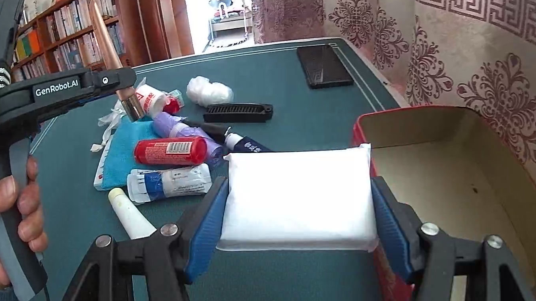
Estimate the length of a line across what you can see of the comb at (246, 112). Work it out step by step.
Real span ≈ 10.3 cm
Endpoints: (203, 113), (273, 112)
Apparent span = √((273 − 203)² + (113 − 112)²) = 70 px
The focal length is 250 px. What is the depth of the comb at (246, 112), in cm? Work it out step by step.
Distance = focal length × real span ÷ apparent span = 250 × 10.3 ÷ 70 = 36.8 cm
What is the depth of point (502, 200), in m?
0.205
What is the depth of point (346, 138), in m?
0.313
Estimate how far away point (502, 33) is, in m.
0.183
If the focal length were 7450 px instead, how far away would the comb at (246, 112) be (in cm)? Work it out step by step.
Distance = focal length × real span ÷ apparent span = 7450 × 10.3 ÷ 70 = 1096.2 cm
